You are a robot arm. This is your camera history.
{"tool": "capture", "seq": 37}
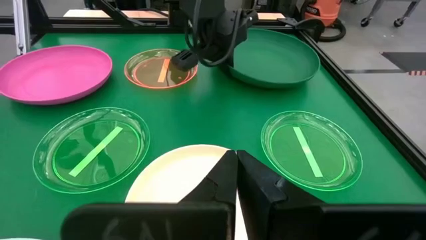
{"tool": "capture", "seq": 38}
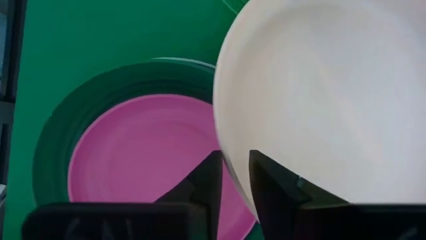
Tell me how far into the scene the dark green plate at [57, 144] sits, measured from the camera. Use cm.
20.6 cm
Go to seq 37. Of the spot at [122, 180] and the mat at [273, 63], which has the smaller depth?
the spot at [122, 180]
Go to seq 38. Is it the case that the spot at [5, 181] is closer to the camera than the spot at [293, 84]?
no
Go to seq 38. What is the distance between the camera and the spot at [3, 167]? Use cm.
24.8 cm
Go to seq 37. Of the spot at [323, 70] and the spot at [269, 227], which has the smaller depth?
the spot at [269, 227]
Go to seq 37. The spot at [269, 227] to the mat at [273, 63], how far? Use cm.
50.6 cm
